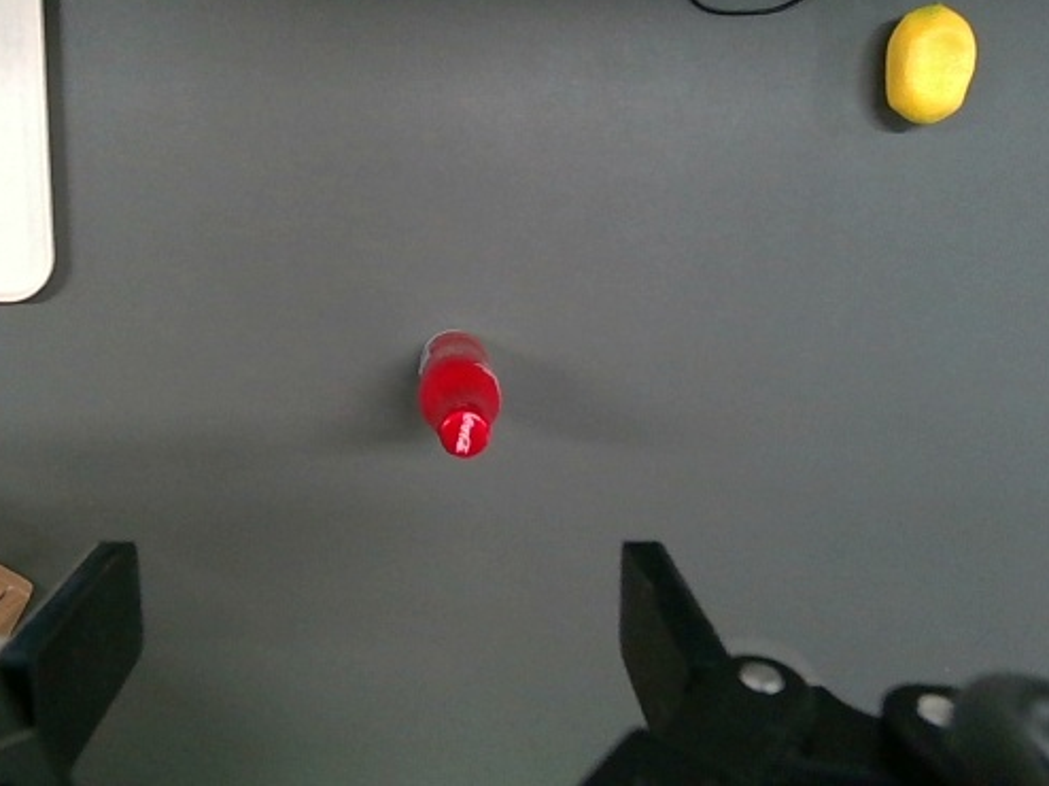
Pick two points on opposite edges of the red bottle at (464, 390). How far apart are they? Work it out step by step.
Physical size ≈ 5.1 cm
Edges: (419, 409), (496, 378)
Apparent size = sqrt((496 - 419)^2 + (409 - 378)^2) = 83 px
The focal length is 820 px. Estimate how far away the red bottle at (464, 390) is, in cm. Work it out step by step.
Distance = focal length * physical size / apparent size = 820 * 5.1 / 83 = 50.4 cm
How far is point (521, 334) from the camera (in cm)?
62.5
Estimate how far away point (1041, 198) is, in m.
0.616
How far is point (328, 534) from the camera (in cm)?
64.1
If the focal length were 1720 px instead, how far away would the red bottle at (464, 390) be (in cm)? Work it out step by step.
Distance = focal length * physical size / apparent size = 1720 * 5.1 / 83 = 105.7 cm
